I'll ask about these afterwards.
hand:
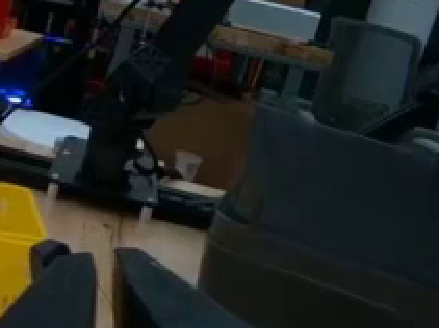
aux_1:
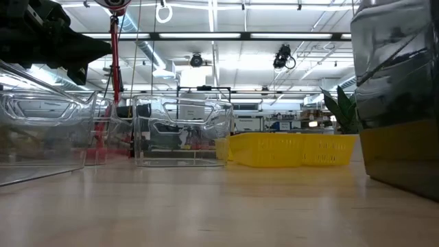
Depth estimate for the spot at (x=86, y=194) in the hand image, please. About 0.74 metres
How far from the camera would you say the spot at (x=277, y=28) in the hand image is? About 2.33 metres
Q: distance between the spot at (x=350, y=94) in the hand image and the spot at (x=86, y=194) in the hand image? About 2.31 metres
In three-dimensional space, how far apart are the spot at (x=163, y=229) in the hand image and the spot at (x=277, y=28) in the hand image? About 1.69 metres
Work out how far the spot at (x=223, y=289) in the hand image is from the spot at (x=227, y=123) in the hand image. About 2.00 metres
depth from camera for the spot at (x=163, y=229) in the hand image About 0.73 metres
